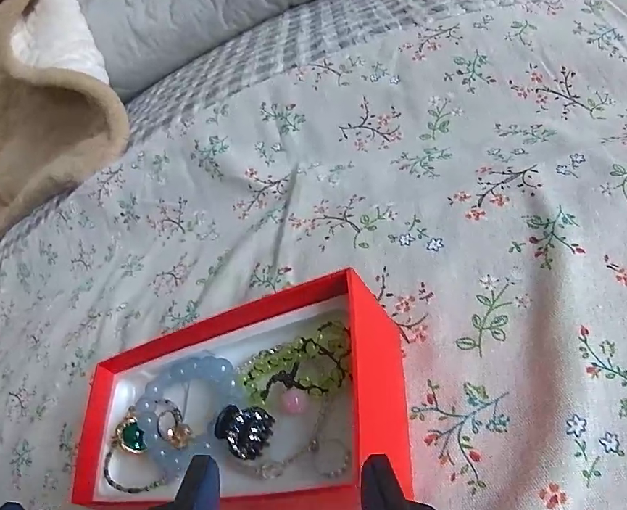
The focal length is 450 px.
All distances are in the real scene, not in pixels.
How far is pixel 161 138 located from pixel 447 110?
29.8 centimetres

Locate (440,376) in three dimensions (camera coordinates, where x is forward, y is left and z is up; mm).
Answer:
(198, -60, -55)

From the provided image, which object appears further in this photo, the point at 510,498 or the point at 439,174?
the point at 439,174

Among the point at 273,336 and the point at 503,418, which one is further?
the point at 273,336

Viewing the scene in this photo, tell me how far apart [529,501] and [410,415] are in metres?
0.070

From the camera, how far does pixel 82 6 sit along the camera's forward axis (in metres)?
0.638

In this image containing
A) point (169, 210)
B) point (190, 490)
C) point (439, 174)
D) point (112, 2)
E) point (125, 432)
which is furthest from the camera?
point (112, 2)

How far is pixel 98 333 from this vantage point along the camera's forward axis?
1.204 ft

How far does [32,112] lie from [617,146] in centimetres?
92.6

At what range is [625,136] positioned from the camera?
9.39 inches

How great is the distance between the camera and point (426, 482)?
168 millimetres

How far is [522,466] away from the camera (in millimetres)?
151

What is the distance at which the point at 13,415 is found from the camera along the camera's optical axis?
1.189 feet

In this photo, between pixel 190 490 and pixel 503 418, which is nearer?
pixel 190 490

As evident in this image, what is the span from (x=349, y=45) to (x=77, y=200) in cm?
36.9

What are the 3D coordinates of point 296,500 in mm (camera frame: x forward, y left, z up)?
(141, 5, -86)

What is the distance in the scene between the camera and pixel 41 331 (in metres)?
0.446

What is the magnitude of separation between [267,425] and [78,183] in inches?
18.14

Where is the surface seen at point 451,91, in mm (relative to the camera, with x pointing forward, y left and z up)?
(343, -112, 140)

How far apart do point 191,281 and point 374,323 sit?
20.0 cm

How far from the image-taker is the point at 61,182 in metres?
0.533

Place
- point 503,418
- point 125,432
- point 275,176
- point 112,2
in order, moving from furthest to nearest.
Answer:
point 112,2 > point 275,176 > point 125,432 > point 503,418

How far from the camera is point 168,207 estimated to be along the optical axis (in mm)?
456
